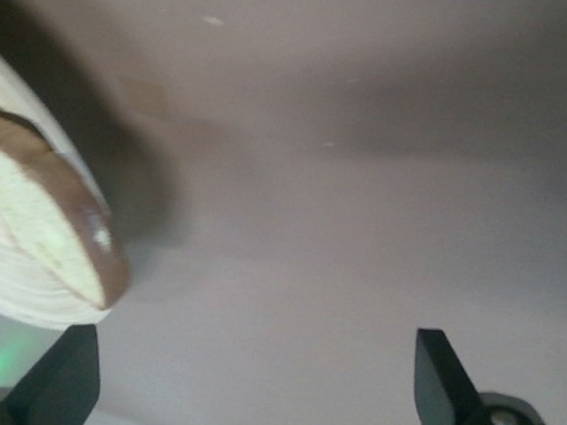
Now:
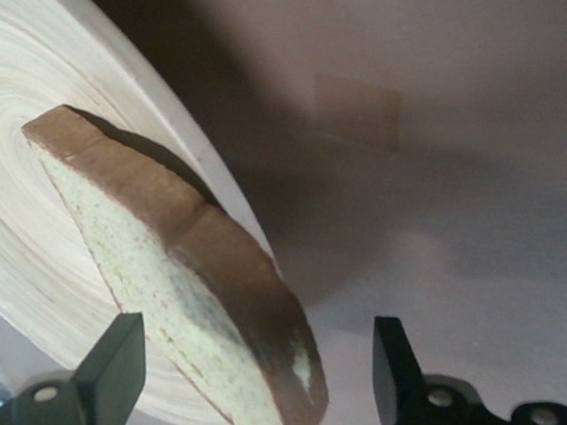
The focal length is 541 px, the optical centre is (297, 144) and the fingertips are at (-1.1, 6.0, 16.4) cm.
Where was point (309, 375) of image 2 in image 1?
[110, 243]
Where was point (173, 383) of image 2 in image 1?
[57, 299]
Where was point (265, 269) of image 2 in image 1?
[77, 181]
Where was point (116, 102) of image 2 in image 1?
out of view
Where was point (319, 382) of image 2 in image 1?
[119, 249]
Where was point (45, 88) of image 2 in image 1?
out of view
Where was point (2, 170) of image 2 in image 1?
out of view
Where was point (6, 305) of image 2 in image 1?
out of view
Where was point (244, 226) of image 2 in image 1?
[69, 159]
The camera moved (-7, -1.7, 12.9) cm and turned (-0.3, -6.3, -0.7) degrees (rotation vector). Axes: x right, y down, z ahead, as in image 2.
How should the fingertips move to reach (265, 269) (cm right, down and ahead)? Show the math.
In image 1: (77, 181)
Lens distortion: small
With the camera's turn undone = (77, 181) rotated by (0.3, 6.3, 0.7) degrees = (143, 175)
Shift in x = 143 - 265 = -122 px
Pixels from centre = 143 - 297 = -154 px
Depth = (focal length * move right - pixels from centre * move ahead) / shift = (541 * (-7) - (-154) * 12.9) / (-122) = (-3787 - (-1986.6)) / (-122) = -1800.4 / (-122) = 14.8 cm
Right of the camera = (x - centre x) * depth / focal length = (265 - 297) * 14.8 / 541 = -0.9 cm
Down from the camera = (y - centre y) * depth / focal length = (269 - 144) * 14.8 / 541 = 3.4 cm
Offset = (right, down, depth) - fingertips = (-0.9, 3.4, 14.8) - (-1.1, 6.0, 16.4) = (0.2, -2.6, -1.6) cm
Would closing now pinch that exact spot? no
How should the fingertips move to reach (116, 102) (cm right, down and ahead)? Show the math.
In image 1: out of view, so can't triangulate
Depth: about 18.5 cm
Right of the camera = (x - centre x) * depth / focal length = (116 - 297) * 18.5 / 541 = -6.2 cm
Down from the camera = (y - centre y) * depth / focal length = (102 - 144) * 18.5 / 541 = -1.4 cm
Offset = (right, down, depth) - fingertips = (-6.2, -1.4, 18.5) - (-1.1, 6.0, 16.4) = (-5.1, -7.4, 2.1) cm
Would closing now pinch that exact spot? no
